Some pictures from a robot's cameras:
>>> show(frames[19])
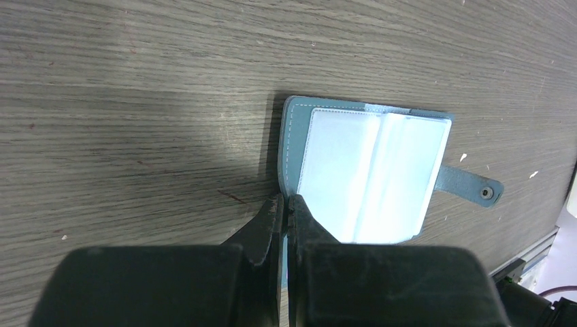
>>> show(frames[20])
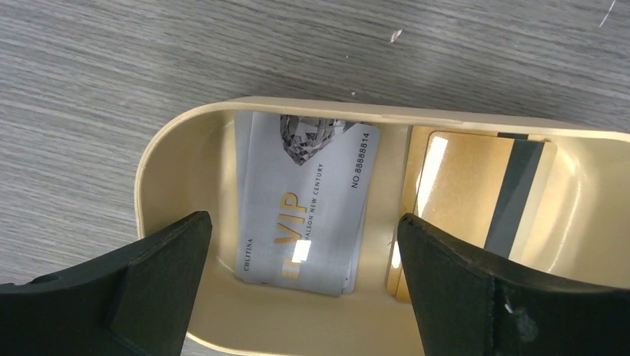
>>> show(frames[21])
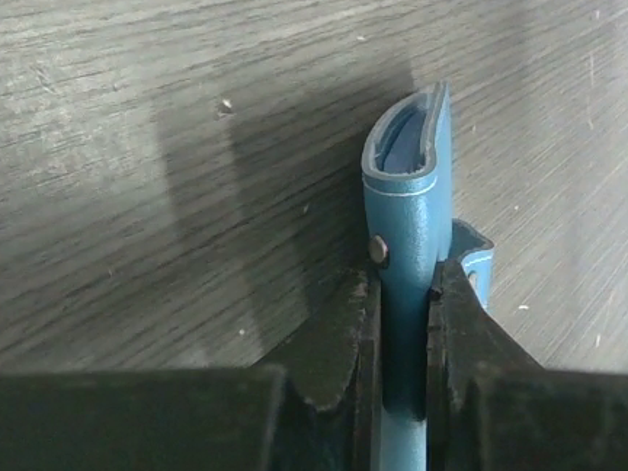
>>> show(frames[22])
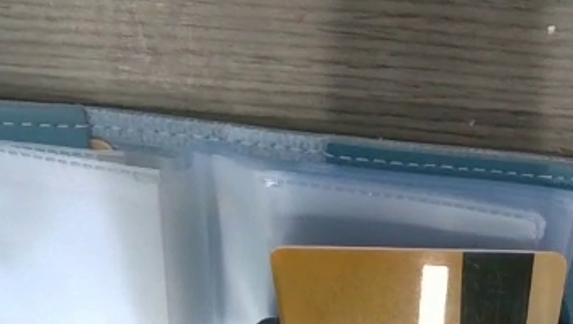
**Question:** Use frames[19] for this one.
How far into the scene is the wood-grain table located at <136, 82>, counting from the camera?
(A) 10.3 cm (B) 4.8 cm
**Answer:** (A)

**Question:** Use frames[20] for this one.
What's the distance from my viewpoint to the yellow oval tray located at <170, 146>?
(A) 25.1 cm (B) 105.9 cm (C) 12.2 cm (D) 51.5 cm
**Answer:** (C)

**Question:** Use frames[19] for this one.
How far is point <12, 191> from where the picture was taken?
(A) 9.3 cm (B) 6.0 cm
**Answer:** (A)

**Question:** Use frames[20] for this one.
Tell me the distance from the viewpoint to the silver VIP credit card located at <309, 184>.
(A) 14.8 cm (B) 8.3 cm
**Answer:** (A)

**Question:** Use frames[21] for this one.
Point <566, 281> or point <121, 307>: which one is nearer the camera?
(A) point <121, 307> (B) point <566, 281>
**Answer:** (A)

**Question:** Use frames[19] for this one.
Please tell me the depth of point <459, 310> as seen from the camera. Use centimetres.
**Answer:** 3.0 cm

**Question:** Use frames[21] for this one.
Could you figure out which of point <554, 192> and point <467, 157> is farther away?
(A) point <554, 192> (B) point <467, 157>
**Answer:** (A)

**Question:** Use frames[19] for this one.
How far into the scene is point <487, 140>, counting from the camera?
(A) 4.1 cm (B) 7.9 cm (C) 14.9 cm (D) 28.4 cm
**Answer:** (D)

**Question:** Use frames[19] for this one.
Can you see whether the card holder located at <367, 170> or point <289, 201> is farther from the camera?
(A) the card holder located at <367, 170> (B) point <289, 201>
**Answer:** (A)

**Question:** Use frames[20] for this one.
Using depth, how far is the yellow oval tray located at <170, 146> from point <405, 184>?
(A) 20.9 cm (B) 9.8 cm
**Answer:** (B)

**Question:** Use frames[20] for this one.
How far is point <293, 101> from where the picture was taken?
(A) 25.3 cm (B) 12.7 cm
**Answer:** (B)

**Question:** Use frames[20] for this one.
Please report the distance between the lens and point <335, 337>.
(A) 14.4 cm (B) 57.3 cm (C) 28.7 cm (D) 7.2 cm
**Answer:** (A)

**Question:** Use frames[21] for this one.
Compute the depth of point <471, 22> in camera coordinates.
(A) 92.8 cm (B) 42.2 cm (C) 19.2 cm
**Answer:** (C)

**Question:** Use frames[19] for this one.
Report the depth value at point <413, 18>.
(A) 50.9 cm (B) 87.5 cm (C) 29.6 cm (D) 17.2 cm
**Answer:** (D)

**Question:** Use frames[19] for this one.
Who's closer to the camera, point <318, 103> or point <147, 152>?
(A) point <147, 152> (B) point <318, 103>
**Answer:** (A)

